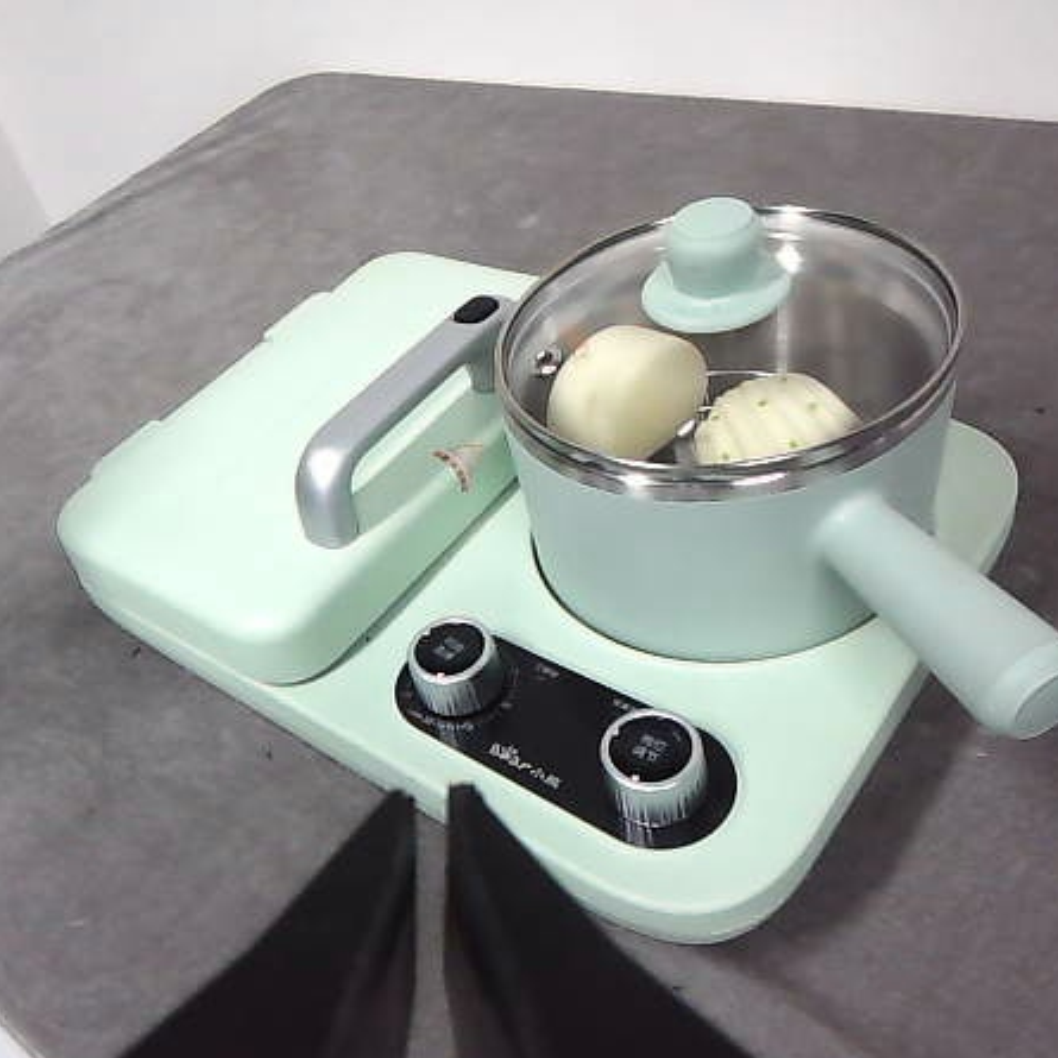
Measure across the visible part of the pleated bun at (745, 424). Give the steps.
Real span ~ 5.2 cm
Opposite edges: (693, 438), (838, 399)
Span in the image = sqrt((838 - 693)**2 + (438 - 399)**2) = 150 px
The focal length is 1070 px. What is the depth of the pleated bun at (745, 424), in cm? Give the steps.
Distance from the camera = focal length * real span / span in the image = 1070 * 5.2 / 150 = 37.1 cm
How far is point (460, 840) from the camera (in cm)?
10.6
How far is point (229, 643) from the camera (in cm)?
42.0
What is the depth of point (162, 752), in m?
0.49
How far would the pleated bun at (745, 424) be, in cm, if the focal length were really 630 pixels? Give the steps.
Distance from the camera = focal length * real span / span in the image = 630 * 5.2 / 150 = 21.8 cm
